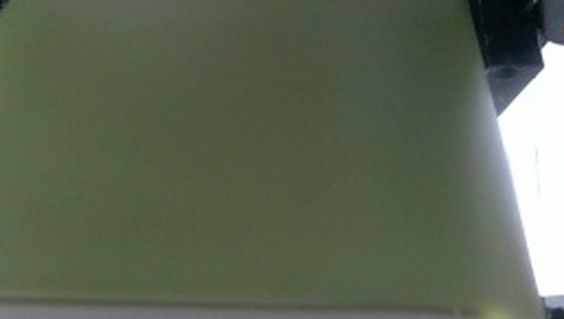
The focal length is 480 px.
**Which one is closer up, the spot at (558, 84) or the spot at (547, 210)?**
the spot at (558, 84)

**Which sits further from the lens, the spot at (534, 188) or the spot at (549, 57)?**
the spot at (534, 188)

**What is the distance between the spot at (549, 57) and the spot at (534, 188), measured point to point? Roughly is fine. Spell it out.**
ten centimetres

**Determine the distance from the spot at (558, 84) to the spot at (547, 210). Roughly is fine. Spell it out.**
eleven centimetres

